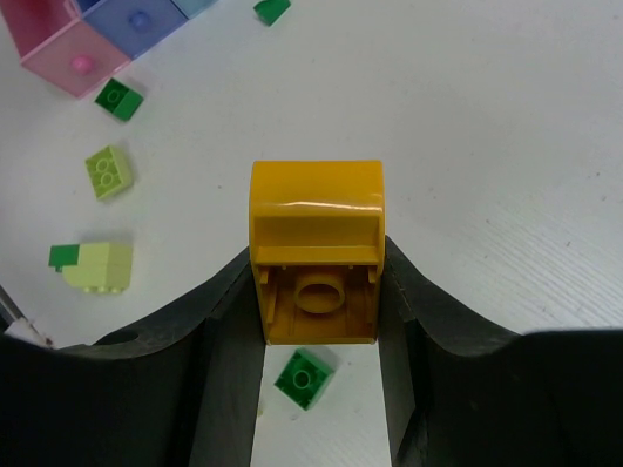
If the picture were mirrored horizontally, on which side of the green brick seen at (120, 100) would the small green lego seen at (305, 378) show up, right or left?
Answer: Left.
In top-left-origin pixel coordinates, would checking whether the y of the green brick seen at (120, 100) is below the y of the small green lego seen at (305, 378) numerically return true?
Answer: Yes.
If a hand at the photo's centre retreats from the green brick seen at (120, 100), does it go right or left?
Answer: Right.
Cropping slivers off the image's upper edge, which object is lost sooner, the small green lego seen at (305, 378) or the green brick seen at (120, 100)?
Answer: The green brick.
